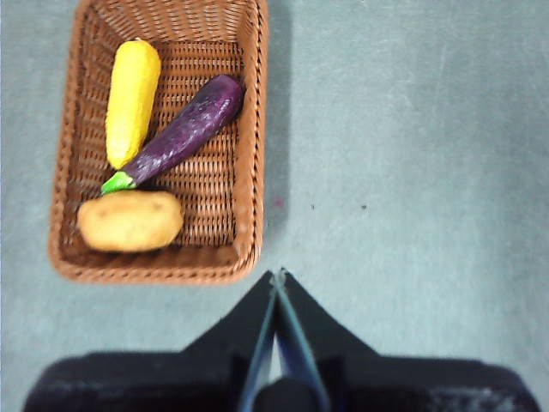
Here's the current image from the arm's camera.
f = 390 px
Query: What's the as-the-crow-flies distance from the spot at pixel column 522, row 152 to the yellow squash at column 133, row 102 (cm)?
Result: 40
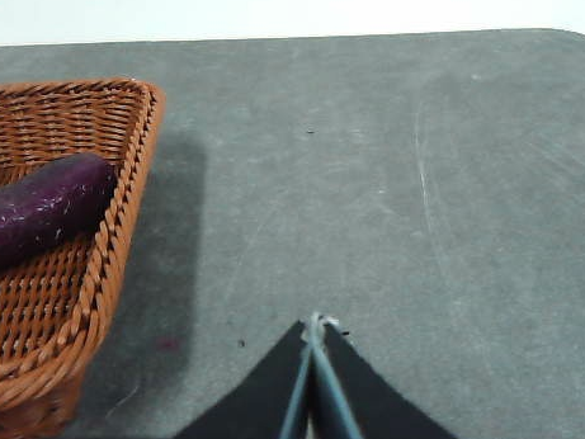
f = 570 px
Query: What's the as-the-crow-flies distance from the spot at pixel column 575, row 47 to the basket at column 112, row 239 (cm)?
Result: 62
